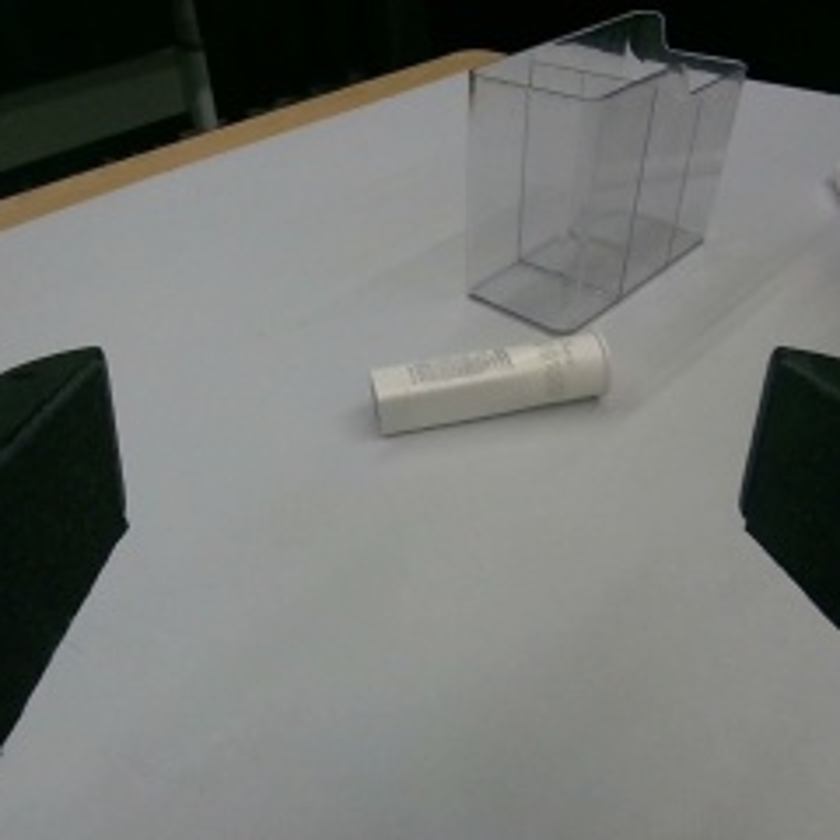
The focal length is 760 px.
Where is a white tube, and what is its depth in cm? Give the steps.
Location: (488, 379)
Opposite edges: (377, 404), (607, 362)
Apparent span = sqrt((607 - 377)^2 + (404 - 362)^2) = 234 px
Physical span: about 8.8 cm
Depth = focal length * physical span / apparent span = 760 * 8.8 / 234 = 28.6 cm
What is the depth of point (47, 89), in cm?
169.5
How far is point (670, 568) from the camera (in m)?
0.234
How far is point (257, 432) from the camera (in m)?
0.297
